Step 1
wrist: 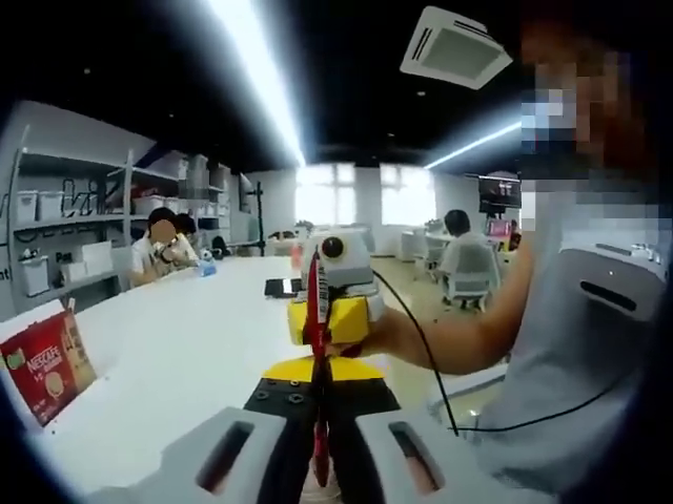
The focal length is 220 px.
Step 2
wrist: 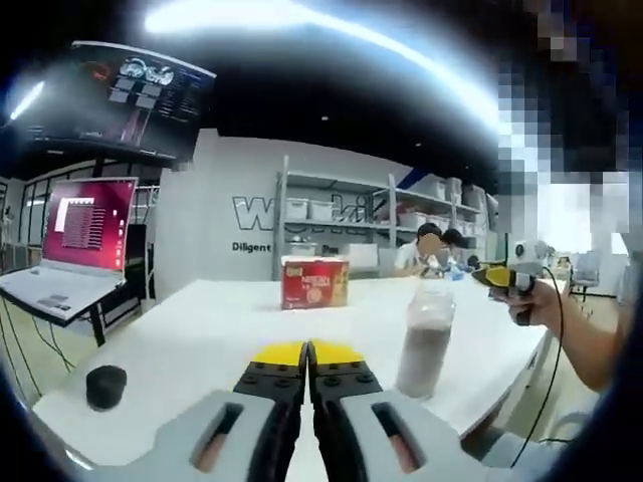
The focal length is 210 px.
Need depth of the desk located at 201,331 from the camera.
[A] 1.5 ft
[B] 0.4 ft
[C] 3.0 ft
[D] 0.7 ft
[A] 1.5 ft
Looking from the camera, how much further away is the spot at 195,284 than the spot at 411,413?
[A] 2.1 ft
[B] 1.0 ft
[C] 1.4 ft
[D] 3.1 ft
[D] 3.1 ft
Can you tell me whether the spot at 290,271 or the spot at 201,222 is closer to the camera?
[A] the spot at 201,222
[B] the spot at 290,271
[B] the spot at 290,271
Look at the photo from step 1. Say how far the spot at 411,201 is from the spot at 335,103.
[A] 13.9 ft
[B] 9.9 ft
[B] 9.9 ft
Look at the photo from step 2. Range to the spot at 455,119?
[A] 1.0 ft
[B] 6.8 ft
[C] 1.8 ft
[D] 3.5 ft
[B] 6.8 ft
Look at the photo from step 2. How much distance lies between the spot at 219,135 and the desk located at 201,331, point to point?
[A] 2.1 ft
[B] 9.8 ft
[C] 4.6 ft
[B] 9.8 ft
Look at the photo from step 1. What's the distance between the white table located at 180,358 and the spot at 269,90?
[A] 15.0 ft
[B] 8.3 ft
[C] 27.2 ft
[B] 8.3 ft
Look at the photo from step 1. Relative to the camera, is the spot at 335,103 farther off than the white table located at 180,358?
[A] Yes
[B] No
[A] Yes
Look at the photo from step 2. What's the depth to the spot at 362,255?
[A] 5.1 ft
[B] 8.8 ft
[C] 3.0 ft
[B] 8.8 ft
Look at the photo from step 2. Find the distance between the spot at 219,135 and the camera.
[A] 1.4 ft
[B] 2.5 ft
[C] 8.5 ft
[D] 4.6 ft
[C] 8.5 ft
